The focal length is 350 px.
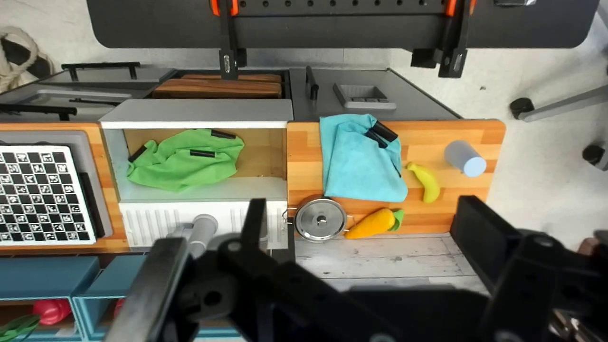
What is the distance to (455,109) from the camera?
1.162 meters

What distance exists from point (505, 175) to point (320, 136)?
975 millimetres

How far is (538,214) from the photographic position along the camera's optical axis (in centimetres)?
136.7

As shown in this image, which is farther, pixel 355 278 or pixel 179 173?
pixel 179 173

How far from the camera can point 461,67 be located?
384mm

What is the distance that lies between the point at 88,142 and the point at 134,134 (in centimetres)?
9.0

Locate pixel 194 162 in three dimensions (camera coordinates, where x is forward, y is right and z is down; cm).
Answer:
(70.6, -22.1, -2.0)

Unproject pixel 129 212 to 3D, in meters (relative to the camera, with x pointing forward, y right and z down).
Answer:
(0.699, -0.350, 0.081)

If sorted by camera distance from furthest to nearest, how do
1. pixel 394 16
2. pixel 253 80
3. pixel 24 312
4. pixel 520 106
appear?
pixel 520 106 → pixel 253 80 → pixel 24 312 → pixel 394 16

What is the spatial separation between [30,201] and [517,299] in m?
0.765

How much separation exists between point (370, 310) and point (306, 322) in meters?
0.016

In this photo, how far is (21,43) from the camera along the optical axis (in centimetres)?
105.1

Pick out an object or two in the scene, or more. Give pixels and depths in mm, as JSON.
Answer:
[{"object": "banana", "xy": [425, 182], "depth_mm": 628}, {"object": "blue cloth", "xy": [364, 166], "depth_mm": 626}, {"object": "cup", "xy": [465, 157], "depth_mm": 570}, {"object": "yellow-orange toy vegetable", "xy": [372, 223], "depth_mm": 693}, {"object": "lid", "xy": [327, 227], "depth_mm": 694}]

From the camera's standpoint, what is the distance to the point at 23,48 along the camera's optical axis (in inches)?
41.59

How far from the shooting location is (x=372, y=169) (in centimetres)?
62.4

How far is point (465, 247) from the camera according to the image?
0.506ft

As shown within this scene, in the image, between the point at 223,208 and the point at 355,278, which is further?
the point at 223,208

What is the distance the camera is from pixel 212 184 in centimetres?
74.4
